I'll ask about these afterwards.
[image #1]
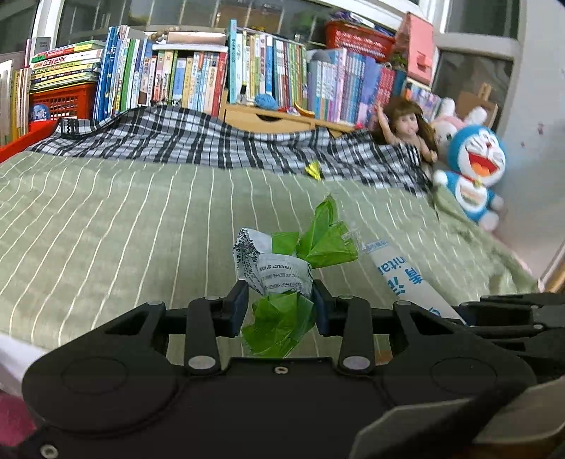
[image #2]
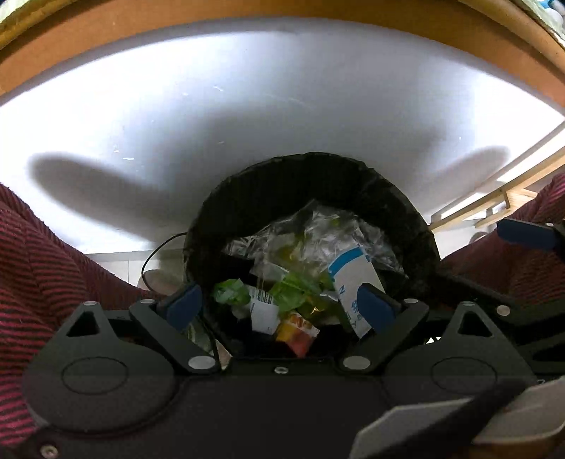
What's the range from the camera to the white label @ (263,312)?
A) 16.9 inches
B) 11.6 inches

B

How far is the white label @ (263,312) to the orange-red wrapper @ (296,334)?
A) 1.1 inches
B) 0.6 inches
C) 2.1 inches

C

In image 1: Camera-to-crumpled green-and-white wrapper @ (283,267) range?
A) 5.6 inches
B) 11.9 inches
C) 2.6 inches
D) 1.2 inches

A

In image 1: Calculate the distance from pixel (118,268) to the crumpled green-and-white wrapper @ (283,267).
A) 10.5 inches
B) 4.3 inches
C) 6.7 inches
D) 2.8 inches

C

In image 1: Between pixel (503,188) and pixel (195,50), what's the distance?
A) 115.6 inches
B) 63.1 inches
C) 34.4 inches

C

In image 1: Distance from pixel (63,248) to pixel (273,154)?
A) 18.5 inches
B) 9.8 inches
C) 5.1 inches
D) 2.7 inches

A

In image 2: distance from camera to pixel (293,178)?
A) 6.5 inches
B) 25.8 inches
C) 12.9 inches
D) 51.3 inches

C

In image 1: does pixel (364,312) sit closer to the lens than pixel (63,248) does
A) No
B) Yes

B

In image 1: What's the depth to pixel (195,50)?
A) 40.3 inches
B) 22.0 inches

B

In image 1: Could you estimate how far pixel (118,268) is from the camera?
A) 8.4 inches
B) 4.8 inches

A

